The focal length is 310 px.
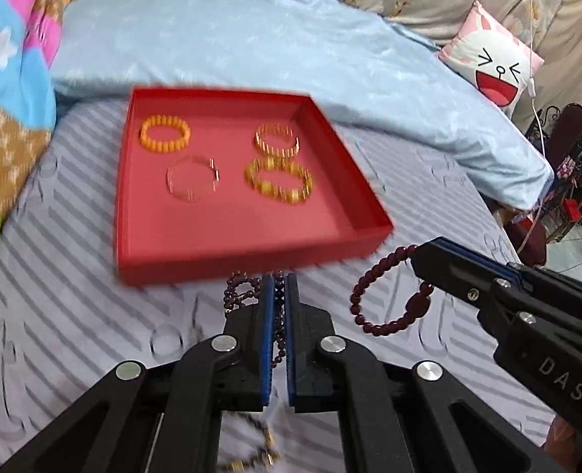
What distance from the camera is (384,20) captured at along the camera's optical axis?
0.95 m

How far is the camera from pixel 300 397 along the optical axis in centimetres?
6.9

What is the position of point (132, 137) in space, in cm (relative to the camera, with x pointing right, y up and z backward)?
(-18.3, 11.1, -31.3)

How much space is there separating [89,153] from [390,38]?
39.64 inches

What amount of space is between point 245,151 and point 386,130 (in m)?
0.26

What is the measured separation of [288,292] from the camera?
0.11 m

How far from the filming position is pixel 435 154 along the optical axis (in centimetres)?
51.3

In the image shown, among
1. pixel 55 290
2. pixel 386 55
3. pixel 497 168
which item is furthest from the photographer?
pixel 386 55

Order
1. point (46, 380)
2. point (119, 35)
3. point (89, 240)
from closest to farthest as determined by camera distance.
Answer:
point (46, 380) < point (89, 240) < point (119, 35)

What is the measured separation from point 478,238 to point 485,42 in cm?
94.8

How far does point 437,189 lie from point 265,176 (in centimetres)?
26.9

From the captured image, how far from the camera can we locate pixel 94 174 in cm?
27.6

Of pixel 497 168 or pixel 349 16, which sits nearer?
pixel 497 168

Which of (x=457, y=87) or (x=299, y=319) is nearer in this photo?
(x=299, y=319)

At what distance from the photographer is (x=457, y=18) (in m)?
0.91

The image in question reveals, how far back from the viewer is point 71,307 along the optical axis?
19.9 centimetres

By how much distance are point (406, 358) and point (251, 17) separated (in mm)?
734

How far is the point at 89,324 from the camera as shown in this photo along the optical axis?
19.8 cm

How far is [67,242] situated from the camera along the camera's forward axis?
0.742 feet

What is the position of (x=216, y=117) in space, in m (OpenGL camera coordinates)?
(-0.098, 0.155, -0.380)

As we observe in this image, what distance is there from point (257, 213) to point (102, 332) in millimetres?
187

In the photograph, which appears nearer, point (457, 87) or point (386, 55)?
point (386, 55)

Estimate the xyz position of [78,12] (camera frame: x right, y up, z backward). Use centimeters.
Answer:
(-45.4, 46.1, -41.2)
